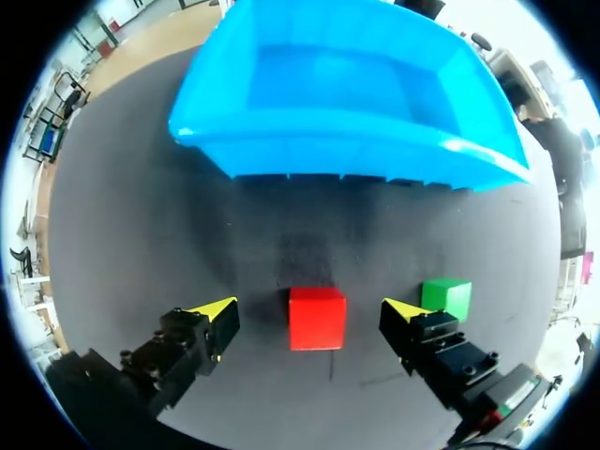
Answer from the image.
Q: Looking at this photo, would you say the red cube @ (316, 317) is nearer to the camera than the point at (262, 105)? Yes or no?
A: yes
